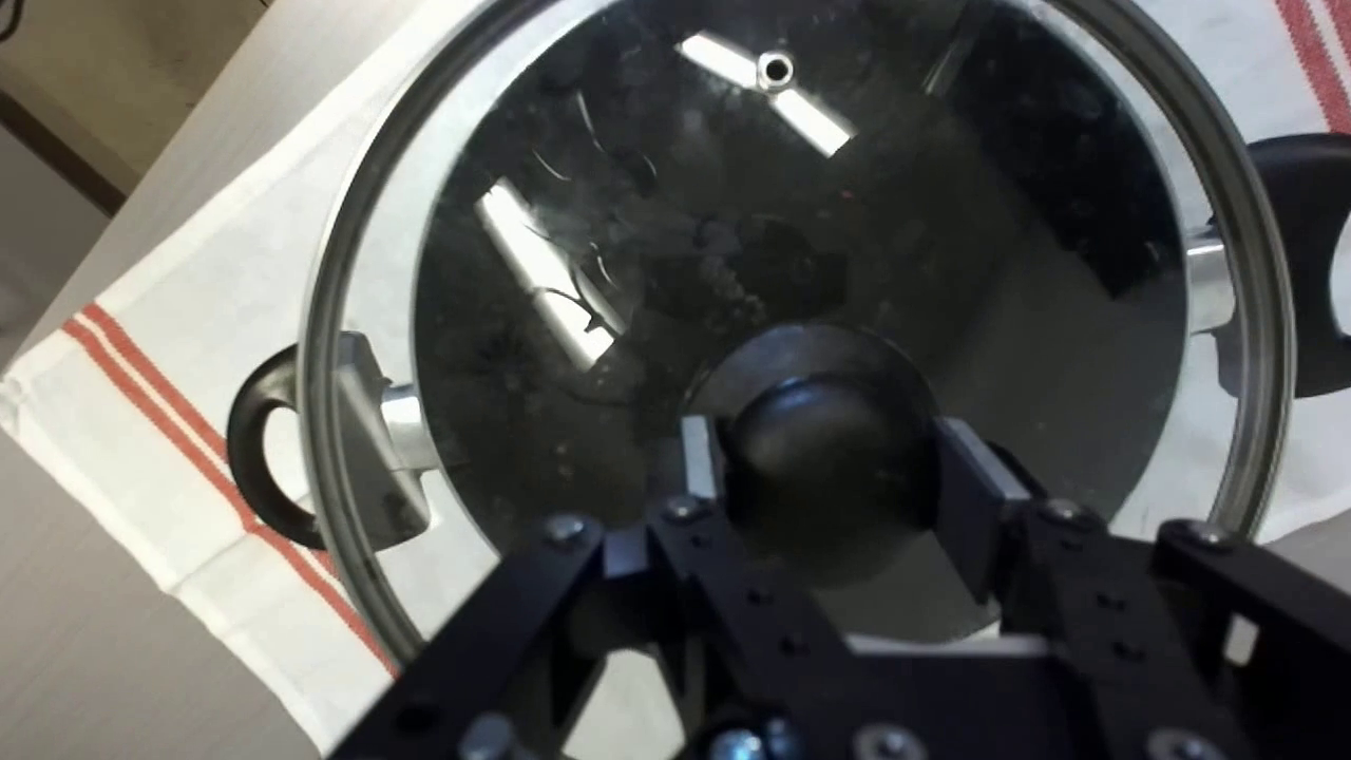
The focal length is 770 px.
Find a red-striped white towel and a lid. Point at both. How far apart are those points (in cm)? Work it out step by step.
Red-striped white towel: pixel (114, 394), depth ~ 39.4 cm
Lid: pixel (701, 202), depth ~ 19.3 cm
Gap across the image ~ 29.6 cm
Depth gap = 39.4 - 19.3 = 20.1 cm
Distance = sqrt(gap across the image**2 + depth gap**2) = sqrt(29.6**2 + 20.1**2) = 35.8 cm
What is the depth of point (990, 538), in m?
0.14
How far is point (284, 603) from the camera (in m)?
0.44
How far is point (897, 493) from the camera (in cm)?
15.2
